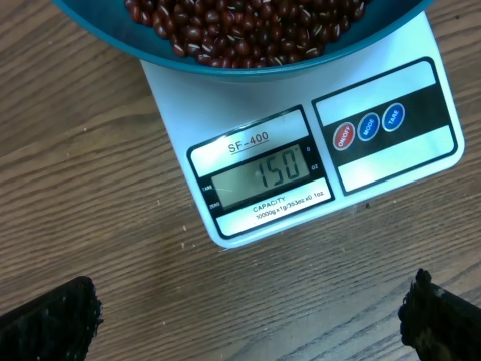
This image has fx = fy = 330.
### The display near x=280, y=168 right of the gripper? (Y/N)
Y

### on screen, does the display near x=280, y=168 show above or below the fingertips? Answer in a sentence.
The display near x=280, y=168 appears above the fingertips in the picture.

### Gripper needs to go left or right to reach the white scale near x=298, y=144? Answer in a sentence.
Relative to the gripper, the white scale near x=298, y=144 is on the right.

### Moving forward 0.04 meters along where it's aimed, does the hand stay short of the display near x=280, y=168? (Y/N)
Y

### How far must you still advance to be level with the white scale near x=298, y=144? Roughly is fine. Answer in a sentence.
Along the gripper's pointing direction, the white scale near x=298, y=144 lies ahead of the fingertips by 10 centimeters.

